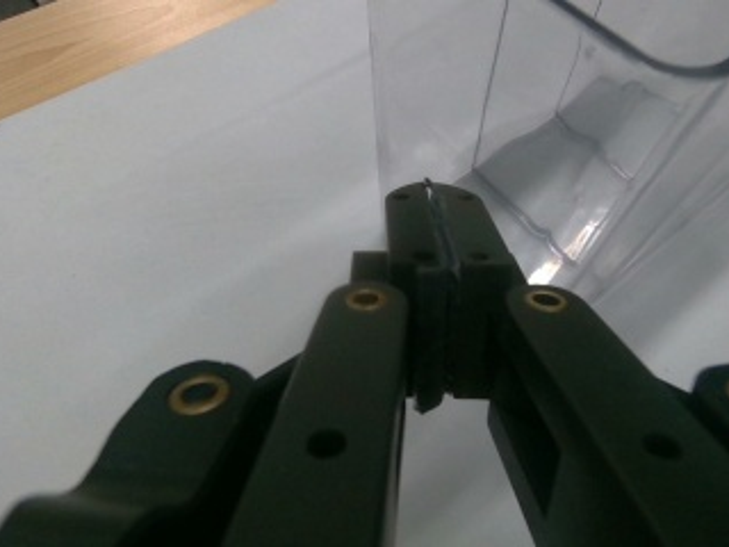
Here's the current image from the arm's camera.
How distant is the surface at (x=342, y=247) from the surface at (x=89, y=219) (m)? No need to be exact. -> I get 0.09 m.
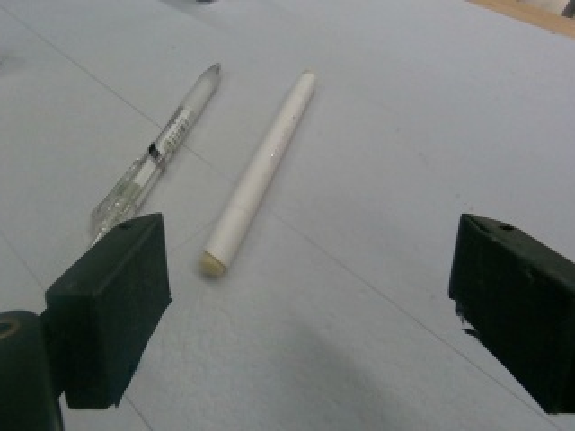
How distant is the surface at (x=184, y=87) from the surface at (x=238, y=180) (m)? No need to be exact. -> I get 0.09 m.
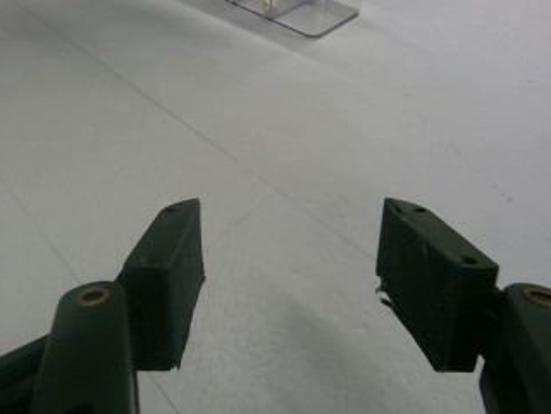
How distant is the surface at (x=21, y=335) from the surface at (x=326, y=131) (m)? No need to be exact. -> I get 0.17 m.
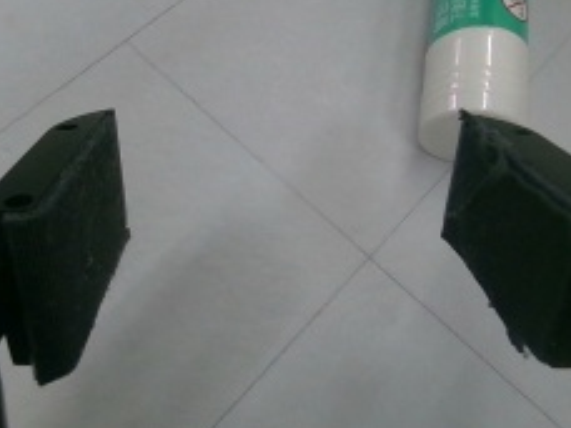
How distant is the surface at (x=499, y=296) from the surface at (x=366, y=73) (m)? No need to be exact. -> I get 0.09 m.
